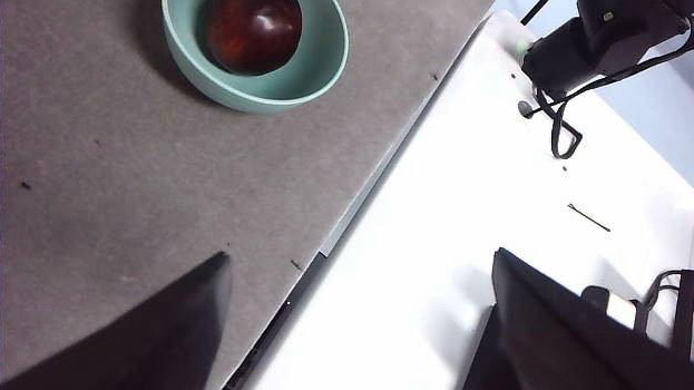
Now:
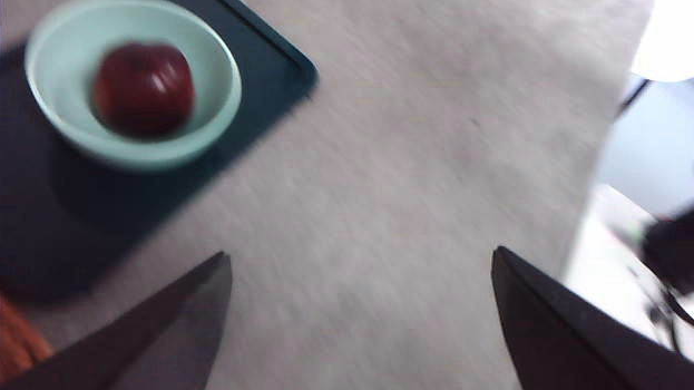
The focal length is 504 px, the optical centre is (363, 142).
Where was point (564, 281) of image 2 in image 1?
[451, 73]
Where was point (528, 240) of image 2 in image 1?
[425, 36]
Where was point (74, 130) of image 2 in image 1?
out of view
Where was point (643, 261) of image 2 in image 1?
[522, 68]
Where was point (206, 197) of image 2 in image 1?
out of view
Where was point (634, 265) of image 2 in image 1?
[515, 71]
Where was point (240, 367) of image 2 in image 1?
[141, 82]
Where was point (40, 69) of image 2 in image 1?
out of view
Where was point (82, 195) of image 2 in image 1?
out of view
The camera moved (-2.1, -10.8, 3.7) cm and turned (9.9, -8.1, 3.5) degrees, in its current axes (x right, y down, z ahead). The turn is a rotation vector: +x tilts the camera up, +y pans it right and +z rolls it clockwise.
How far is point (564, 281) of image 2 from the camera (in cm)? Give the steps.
Same point in image 1: (451, 73)
Lens distortion: small
With the camera's turn undone = (451, 73) rotated by (-9.9, 8.1, -3.5) degrees = (524, 152)
Disparity in y = 152 - 281 = -129 px
Pixels from centre = 152 - 142 = 10 px
Depth = (focal length * move down - pixels from centre * move ahead) / disparity = (504 * (-10.8) - 10 * 3.7) / (-129) = (-5443.2 - 37) / (-129) = -5480.2 / (-129) = 42.5 cm
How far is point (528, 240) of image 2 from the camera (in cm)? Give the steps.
Same point in image 1: (425, 36)
Lens distortion: small
With the camera's turn undone = (425, 36) rotated by (-9.9, 8.1, -3.5) degrees = (493, 117)
Disparity in y = 117 - 240 = -123 px
Pixels from centre = 117 - 142 = -25 px
Depth = (focal length * move down - pixels from centre * move ahead) / disparity = (504 * (-10.8) - (-25) * 3.7) / (-123) = (-5443.2 - (-92.5)) / (-123) = -5350.7 / (-123) = 43.5 cm
